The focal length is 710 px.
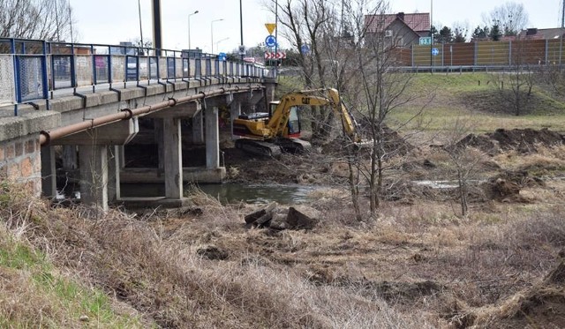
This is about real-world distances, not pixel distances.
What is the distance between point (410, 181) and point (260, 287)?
1858 cm

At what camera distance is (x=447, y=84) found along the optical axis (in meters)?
62.1

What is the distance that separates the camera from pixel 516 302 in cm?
870

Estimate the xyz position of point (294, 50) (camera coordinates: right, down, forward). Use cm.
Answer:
(77, -740, 4597)

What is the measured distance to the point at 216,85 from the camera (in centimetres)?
3192

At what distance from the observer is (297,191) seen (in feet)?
96.8

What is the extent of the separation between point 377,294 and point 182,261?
3267 mm

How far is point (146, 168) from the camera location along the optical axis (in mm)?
33062

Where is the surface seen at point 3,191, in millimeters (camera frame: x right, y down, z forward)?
(-2899, 284, 7340)

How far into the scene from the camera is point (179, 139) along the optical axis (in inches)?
1092

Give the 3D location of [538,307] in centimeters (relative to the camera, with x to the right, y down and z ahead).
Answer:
(299, 168, 829)

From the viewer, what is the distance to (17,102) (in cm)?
996

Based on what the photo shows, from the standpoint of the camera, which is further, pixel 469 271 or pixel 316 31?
pixel 316 31

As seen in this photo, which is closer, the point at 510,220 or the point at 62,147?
the point at 510,220

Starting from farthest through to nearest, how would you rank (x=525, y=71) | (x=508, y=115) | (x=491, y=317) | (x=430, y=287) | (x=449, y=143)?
(x=525, y=71), (x=508, y=115), (x=449, y=143), (x=430, y=287), (x=491, y=317)

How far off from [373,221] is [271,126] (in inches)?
742

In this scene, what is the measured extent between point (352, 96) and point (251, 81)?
69.6 feet

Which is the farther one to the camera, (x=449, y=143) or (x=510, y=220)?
(x=449, y=143)

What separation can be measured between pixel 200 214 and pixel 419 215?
7.09 meters

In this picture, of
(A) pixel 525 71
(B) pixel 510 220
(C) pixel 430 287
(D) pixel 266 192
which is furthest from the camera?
(A) pixel 525 71

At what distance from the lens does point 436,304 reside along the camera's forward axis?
9.67m

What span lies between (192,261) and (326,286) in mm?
2227

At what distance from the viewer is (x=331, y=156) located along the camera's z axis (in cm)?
2242
